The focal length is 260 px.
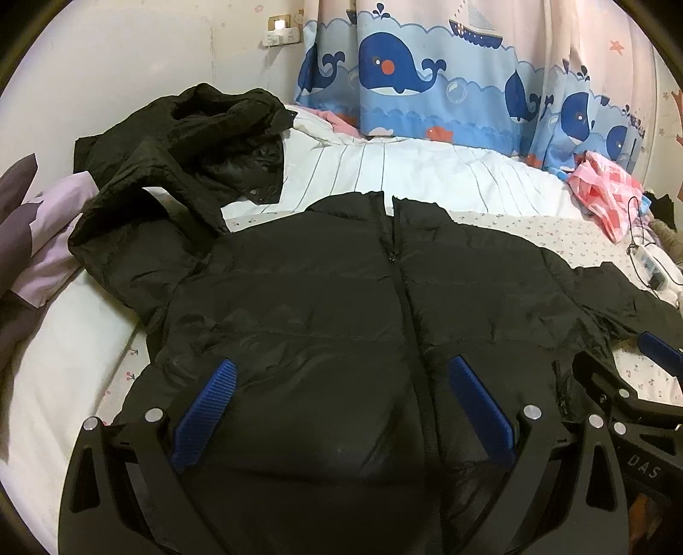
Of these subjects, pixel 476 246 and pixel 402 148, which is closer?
pixel 476 246

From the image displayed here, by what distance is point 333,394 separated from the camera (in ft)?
0.538

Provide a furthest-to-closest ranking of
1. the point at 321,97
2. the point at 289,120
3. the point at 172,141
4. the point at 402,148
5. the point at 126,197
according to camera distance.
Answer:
the point at 321,97 > the point at 402,148 > the point at 289,120 > the point at 172,141 > the point at 126,197

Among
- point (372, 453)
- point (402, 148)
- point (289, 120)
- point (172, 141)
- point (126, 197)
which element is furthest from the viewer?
point (402, 148)

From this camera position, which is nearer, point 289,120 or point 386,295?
point 386,295

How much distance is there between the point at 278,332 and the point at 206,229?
21.5 cm

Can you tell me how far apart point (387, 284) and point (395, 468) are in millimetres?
190

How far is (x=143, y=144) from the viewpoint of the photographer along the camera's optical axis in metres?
0.223

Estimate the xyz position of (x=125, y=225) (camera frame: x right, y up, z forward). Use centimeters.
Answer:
(-24.2, 6.8, 21.3)

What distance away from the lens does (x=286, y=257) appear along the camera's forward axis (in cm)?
29.8

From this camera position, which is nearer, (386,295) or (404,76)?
(386,295)

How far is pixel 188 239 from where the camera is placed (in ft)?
0.895

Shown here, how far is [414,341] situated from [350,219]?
230mm

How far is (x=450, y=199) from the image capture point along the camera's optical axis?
0.533m

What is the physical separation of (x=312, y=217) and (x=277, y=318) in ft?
0.680

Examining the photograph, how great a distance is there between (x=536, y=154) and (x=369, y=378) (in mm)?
1020

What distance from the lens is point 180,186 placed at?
9.59 inches

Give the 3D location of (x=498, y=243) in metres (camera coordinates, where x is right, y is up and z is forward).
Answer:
(0.244, 0.067, 0.356)

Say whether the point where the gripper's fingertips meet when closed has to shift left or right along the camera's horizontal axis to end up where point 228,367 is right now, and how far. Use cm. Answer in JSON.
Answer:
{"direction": "left", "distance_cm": 4.8}

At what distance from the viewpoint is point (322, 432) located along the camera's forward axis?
0.465 ft

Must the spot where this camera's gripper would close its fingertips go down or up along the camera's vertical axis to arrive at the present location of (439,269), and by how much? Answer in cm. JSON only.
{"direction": "up", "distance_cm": 5.6}

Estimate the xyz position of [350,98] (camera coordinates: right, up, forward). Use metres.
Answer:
(0.029, 0.715, 0.814)

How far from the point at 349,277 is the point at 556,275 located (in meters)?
0.304

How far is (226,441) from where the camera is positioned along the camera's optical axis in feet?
0.442

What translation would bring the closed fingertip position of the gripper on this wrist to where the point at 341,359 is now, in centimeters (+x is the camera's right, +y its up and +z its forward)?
(0.0, -1.9, 5.9)

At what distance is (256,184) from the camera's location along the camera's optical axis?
1.656 ft

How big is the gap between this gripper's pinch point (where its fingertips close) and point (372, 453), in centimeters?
6.7
